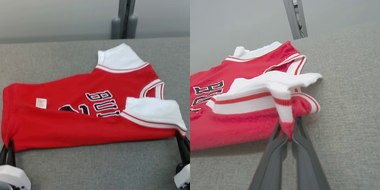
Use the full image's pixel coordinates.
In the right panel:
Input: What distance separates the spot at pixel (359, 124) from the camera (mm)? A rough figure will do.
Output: 125
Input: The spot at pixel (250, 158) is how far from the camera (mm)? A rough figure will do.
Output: 133
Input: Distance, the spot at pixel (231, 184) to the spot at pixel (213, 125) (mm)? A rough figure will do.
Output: 59
